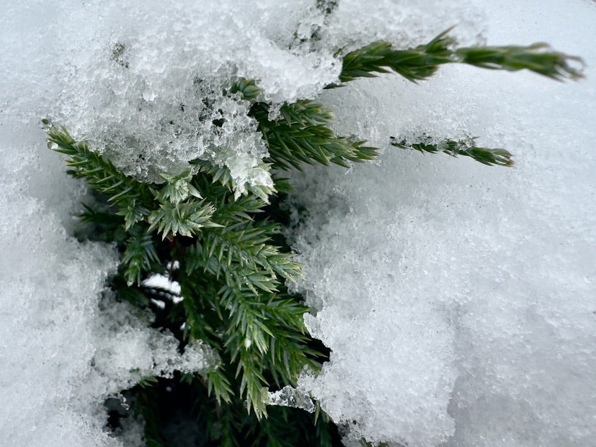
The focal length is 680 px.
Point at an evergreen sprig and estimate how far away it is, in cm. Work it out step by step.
Location: (446, 53)
Edge pixels: (344, 59), (580, 59)
Apparent size = 580 - 344 = 236 px
Real size ≈ 8.0 cm
Depth = focal length · real size / apparent size = 680 · 8.0 / 236 = 23.1 cm
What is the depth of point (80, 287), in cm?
30.8
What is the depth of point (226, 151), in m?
0.270
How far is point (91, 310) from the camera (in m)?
0.309
